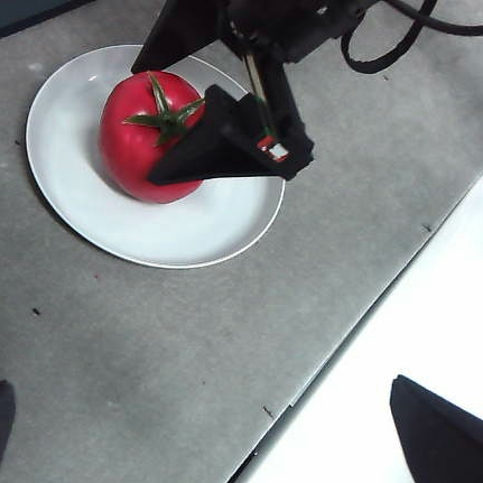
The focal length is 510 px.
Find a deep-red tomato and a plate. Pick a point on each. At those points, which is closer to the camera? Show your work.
Deep-red tomato: at (132, 146), depth ≈ 32.0 cm
Plate: at (204, 229), depth ≈ 36.7 cm
Depths: 32.0 < 36.7
Closer to the camera: deep-red tomato
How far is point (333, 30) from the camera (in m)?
0.257
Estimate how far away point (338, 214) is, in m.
0.414
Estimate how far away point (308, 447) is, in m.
0.329
